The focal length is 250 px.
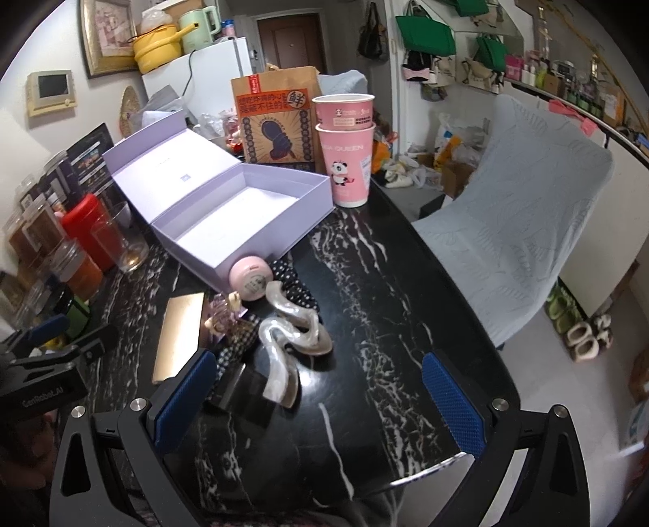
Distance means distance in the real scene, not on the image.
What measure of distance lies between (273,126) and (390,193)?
1.530 m

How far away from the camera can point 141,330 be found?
275mm

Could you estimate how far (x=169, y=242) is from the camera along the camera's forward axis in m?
0.322

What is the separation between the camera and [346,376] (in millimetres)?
217

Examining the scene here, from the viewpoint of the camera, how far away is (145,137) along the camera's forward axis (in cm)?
39.5

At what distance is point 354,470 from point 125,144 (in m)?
0.664

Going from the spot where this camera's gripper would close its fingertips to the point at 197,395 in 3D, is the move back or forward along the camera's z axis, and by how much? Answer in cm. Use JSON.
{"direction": "back", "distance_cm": 4.5}

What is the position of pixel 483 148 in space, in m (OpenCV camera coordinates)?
(1.360, -1.067, 1.549)

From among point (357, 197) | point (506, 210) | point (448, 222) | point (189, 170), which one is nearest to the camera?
point (357, 197)

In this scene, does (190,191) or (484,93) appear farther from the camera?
(484,93)

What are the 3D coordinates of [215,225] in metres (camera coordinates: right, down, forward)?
(-0.183, -0.090, 0.406)

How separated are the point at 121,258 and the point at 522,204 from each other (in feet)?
3.117

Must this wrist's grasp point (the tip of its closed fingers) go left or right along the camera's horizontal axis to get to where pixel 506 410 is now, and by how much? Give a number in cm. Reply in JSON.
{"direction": "right", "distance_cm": 6.1}

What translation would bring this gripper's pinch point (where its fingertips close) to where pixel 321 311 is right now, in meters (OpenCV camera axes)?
(0.001, 0.001, 0.138)

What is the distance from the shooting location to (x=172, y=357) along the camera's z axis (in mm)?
181

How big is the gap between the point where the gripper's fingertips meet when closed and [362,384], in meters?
0.107

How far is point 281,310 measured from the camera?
0.768ft

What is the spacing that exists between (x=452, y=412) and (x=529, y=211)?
28.24 inches

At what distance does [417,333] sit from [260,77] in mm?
448

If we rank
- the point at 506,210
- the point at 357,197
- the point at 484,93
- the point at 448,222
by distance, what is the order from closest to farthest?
the point at 357,197, the point at 506,210, the point at 448,222, the point at 484,93

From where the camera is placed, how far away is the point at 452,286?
267mm

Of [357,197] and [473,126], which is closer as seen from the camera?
[357,197]

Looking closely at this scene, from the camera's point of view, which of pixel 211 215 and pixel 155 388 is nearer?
pixel 155 388

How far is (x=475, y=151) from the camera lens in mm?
1428

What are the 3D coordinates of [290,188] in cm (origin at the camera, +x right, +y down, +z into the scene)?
(-5.1, -15.6, 41.8)

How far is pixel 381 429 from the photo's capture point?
178 millimetres

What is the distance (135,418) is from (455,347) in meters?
0.256
